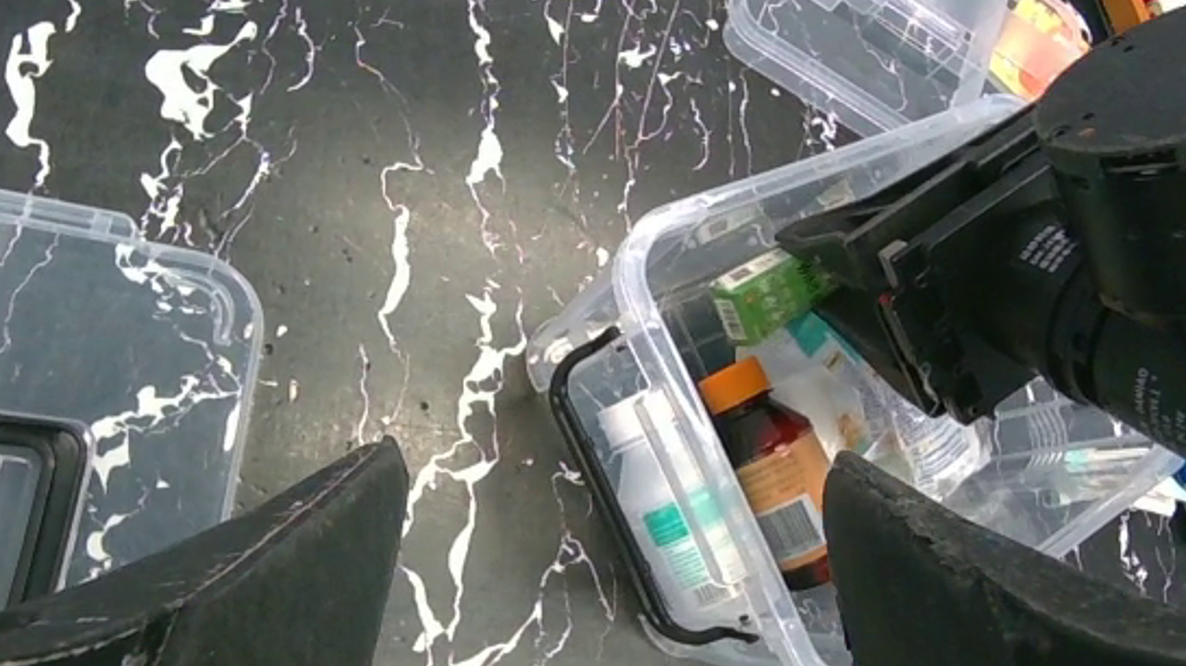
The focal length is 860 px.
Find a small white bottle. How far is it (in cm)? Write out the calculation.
Location: (701, 584)
Edge pixels: (621, 404), (716, 607)
Apparent size = √((716 - 621)² + (607 - 404)²) = 224 px
Physical size ≈ 8.4 cm
Depth = focal length · physical size / apparent size = 860 · 8.4 / 224 = 32.2 cm
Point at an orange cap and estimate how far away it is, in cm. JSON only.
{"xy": [738, 381], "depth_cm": 36.1}
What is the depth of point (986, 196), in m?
0.279
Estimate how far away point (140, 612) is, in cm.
7.7
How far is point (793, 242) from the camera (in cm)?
34.5
